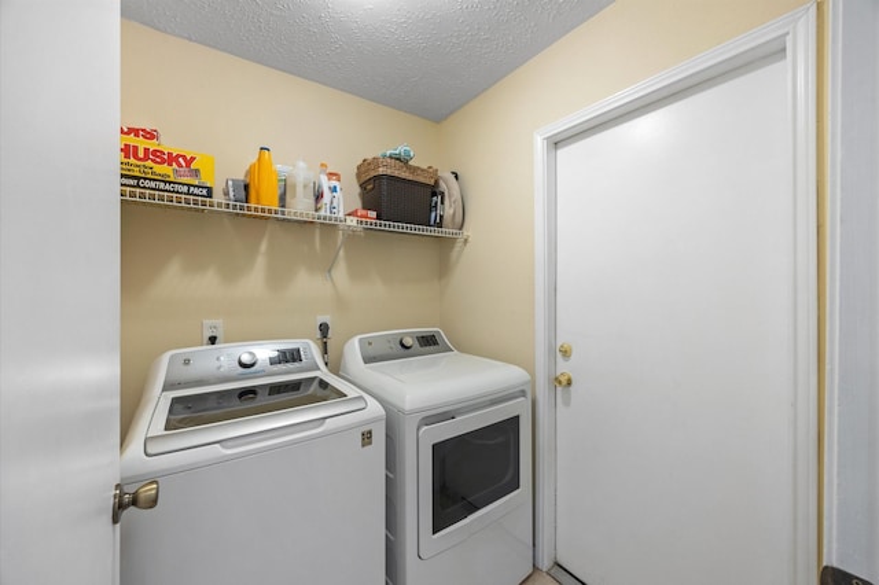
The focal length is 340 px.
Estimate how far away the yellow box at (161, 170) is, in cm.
134.4
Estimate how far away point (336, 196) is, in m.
1.753
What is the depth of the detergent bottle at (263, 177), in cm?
156.0
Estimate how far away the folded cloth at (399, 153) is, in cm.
189.6
